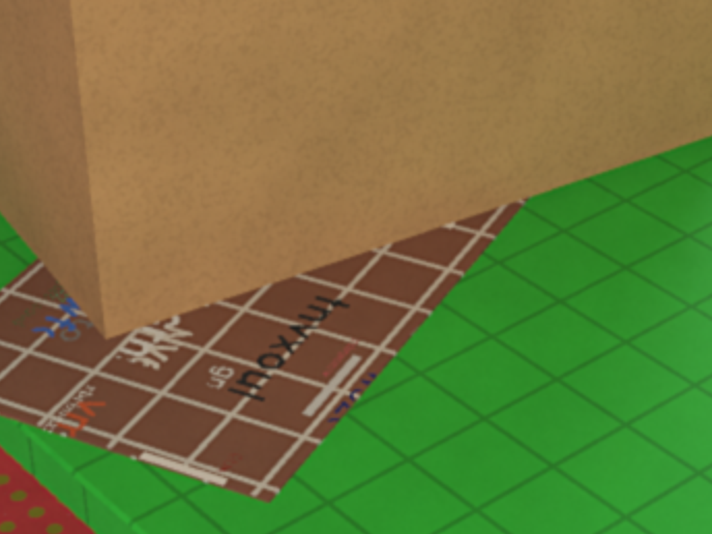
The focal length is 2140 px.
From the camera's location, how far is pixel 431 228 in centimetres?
114.4

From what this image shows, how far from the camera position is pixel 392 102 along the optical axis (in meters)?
1.088

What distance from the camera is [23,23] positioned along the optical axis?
3.392 feet

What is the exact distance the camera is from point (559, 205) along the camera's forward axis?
1165 mm

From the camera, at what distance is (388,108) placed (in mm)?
1089

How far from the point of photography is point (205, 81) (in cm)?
102.3

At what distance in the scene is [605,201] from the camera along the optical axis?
1.167m

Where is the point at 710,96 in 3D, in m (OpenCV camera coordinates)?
(0.201, -0.097, 1.205)

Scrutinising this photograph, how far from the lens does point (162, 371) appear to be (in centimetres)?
104.4

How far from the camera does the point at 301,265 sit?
1110mm
